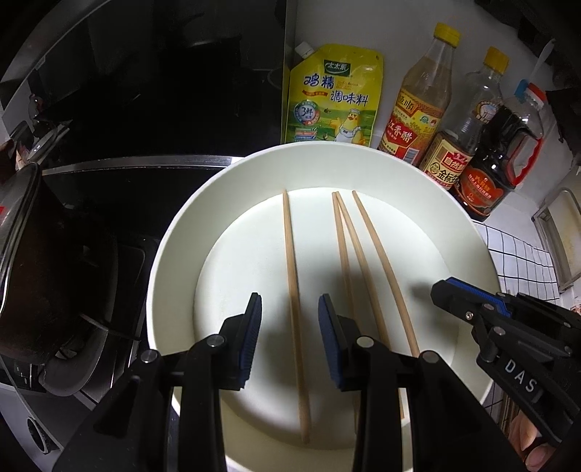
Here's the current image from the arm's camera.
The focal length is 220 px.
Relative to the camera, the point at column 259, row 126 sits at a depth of 24.7 cm.
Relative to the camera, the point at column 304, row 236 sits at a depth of 21.3 cm.
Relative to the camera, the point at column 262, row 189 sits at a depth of 21.7 cm.
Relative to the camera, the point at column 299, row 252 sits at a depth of 20.4 cm.
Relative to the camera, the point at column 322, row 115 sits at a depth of 26.5 cm.
